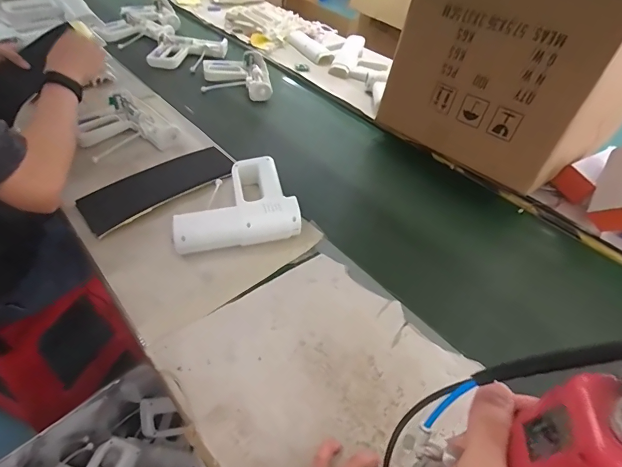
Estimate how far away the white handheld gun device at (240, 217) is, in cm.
68.7
